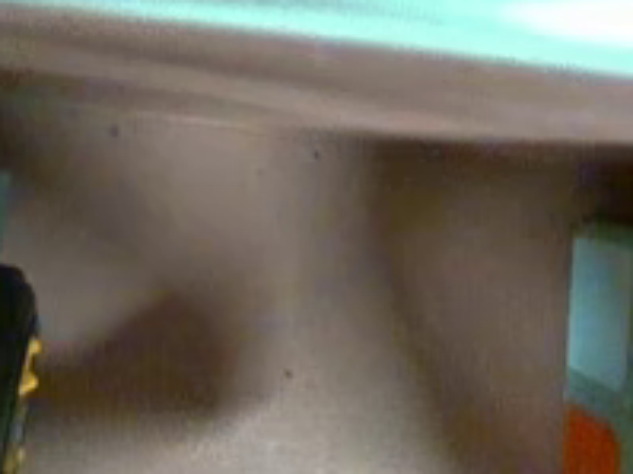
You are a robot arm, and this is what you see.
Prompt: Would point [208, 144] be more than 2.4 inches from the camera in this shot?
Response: Yep.

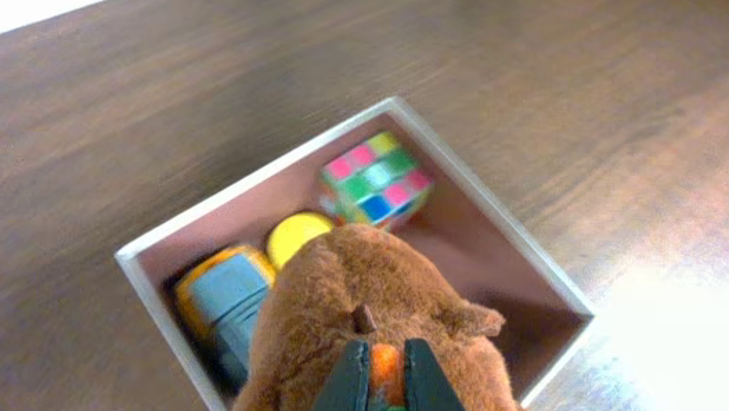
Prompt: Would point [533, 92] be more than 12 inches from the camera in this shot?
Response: Yep.

